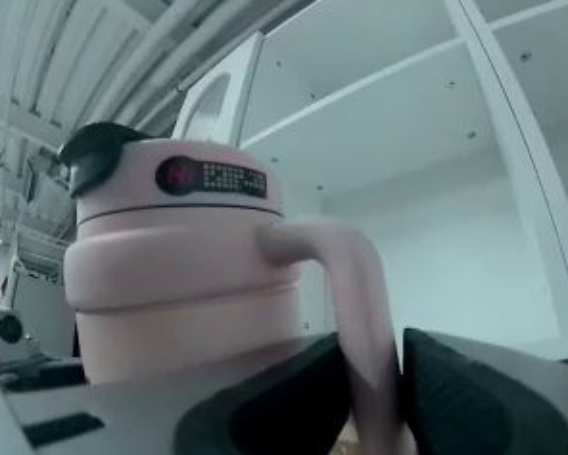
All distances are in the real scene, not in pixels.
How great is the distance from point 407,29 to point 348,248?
0.622 meters

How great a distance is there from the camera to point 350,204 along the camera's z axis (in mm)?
573

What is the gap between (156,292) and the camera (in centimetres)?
9.6

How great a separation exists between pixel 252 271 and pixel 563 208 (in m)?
0.206

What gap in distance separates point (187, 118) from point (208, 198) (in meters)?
0.674

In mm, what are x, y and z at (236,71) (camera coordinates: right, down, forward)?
(-111, -315, 567)

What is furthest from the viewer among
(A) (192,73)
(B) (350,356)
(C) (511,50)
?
(A) (192,73)

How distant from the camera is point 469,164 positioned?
409 millimetres

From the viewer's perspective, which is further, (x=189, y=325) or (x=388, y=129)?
(x=388, y=129)

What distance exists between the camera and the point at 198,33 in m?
1.201

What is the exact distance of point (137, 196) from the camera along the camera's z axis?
100 mm

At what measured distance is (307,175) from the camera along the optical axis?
1.753 feet

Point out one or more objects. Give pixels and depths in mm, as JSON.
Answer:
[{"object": "cup", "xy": [158, 273], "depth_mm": 96}]

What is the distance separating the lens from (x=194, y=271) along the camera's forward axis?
9.9 cm

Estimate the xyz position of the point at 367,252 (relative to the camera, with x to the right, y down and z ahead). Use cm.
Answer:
(2.7, 0.9, 9.3)

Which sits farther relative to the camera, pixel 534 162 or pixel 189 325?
pixel 534 162

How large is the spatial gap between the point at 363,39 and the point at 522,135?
49.6cm

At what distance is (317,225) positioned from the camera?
0.321 feet
